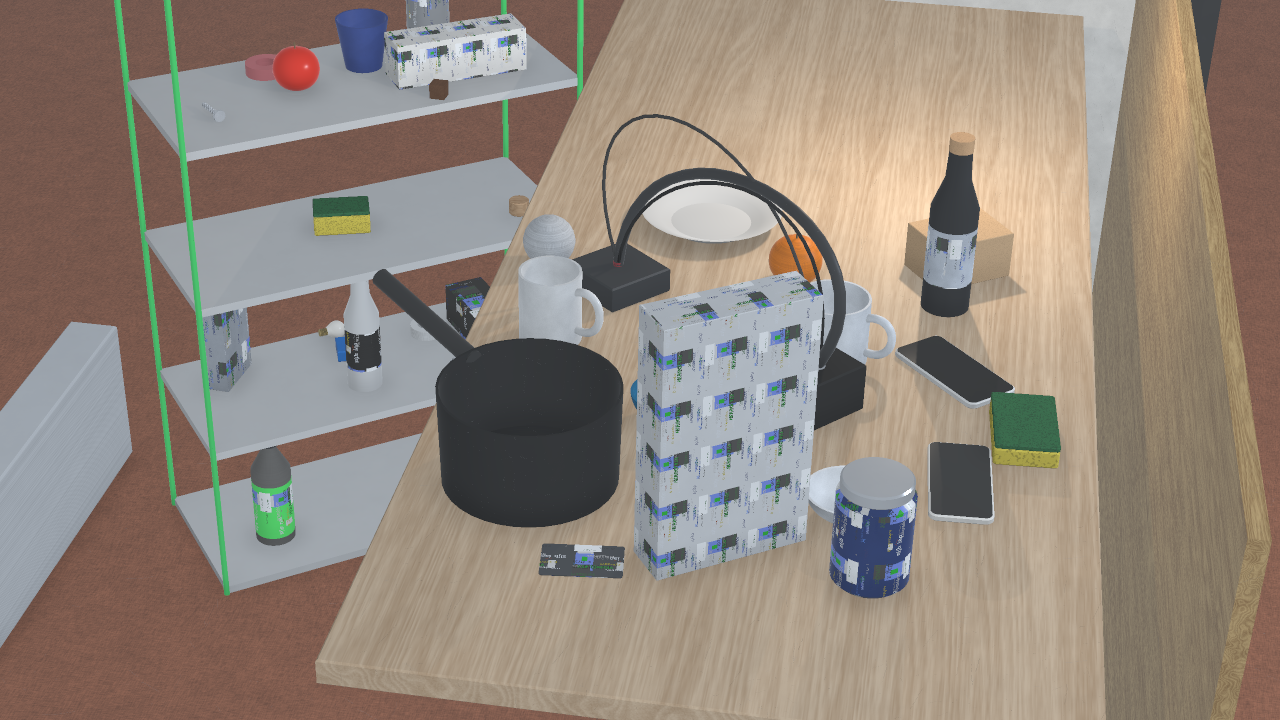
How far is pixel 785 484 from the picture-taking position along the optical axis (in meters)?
2.175

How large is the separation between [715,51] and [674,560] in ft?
4.480

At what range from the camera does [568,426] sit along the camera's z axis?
2.388 metres

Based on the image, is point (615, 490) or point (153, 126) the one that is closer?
point (615, 490)

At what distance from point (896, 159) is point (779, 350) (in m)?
0.998

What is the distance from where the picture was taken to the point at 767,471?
215.5 centimetres

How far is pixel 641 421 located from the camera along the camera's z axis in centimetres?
210.8

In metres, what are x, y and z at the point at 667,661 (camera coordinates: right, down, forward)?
(0.027, 0.291, 2.053)

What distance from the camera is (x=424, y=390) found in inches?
144.64

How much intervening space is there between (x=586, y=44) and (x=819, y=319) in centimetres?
374.1

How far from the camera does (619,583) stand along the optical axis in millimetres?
2157

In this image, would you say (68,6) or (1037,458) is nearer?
(1037,458)

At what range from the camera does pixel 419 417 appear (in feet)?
13.543

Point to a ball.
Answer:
(549, 237)

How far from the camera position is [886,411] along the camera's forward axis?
244.6cm

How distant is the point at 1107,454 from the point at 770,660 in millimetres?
1235

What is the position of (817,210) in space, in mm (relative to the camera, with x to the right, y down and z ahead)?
(240, -202, 2875)

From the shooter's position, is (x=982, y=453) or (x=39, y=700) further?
(x=39, y=700)

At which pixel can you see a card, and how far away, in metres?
(582, 560), 2.188 metres
